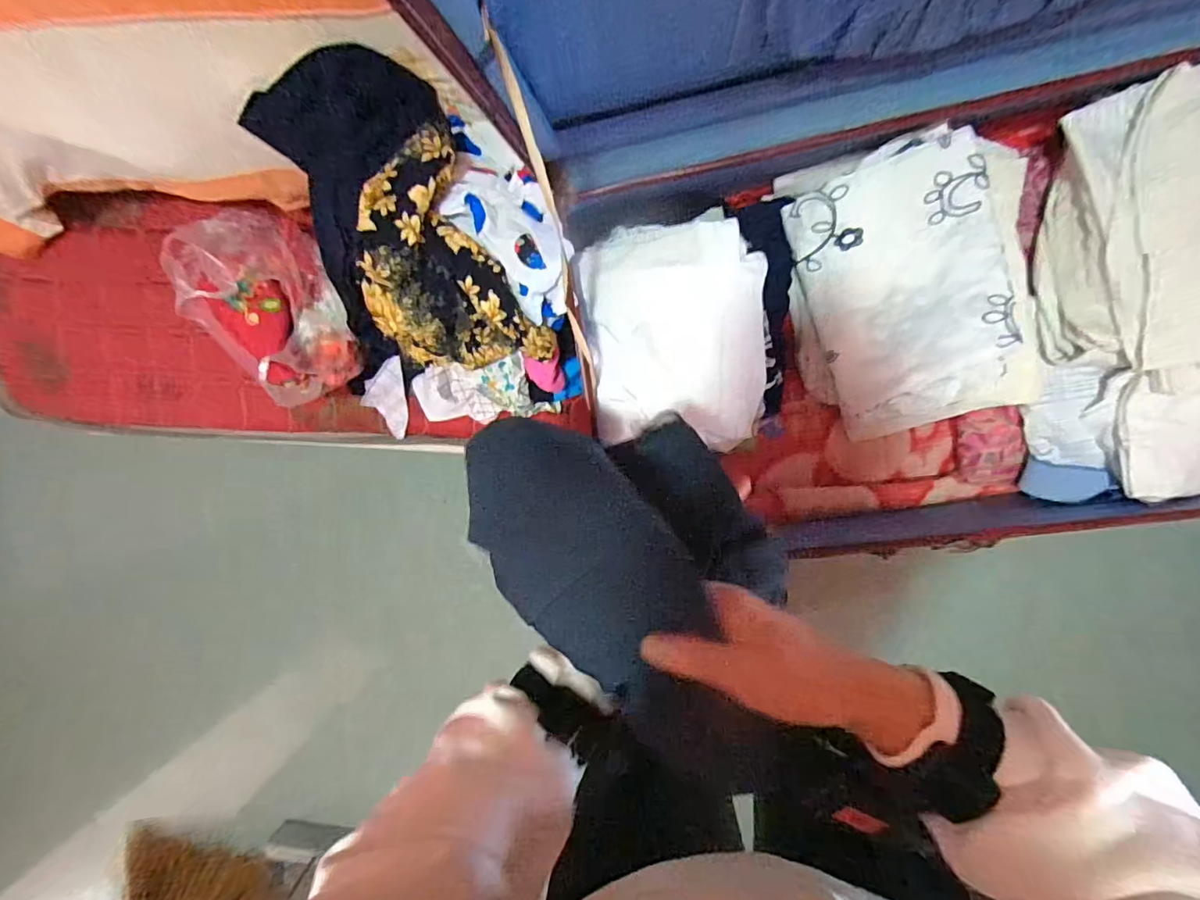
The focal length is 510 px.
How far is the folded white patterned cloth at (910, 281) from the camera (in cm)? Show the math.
Edges: (910, 134), (910, 430)
Actual size ≈ 32.9 cm
Apparent size = 430 - 134 = 296 px
Depth = focal length · actual size / apparent size = 510 · 32.9 / 296 = 56.7 cm
